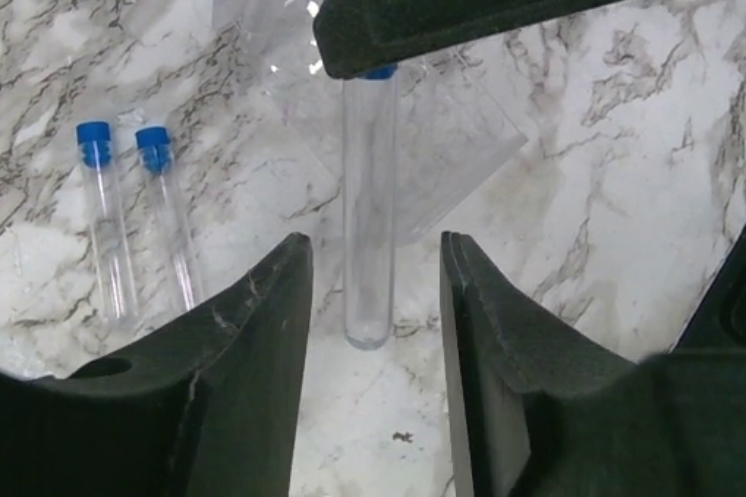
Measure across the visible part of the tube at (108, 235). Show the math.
Actual span ~ 8.3 cm
Edge pixels: (91, 121), (122, 324)
Span in pixels = sqrt((122 - 91)**2 + (324 - 121)**2) = 205 px
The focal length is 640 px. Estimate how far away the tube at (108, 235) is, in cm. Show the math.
Distance = focal length * actual span / span in pixels = 640 * 8.3 / 205 = 25.9 cm
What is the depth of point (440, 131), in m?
0.316
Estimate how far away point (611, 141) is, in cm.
34.8
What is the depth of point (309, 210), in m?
0.288
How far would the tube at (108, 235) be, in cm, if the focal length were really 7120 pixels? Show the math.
Distance = focal length * actual span / span in pixels = 7120 * 8.3 / 205 = 288.3 cm
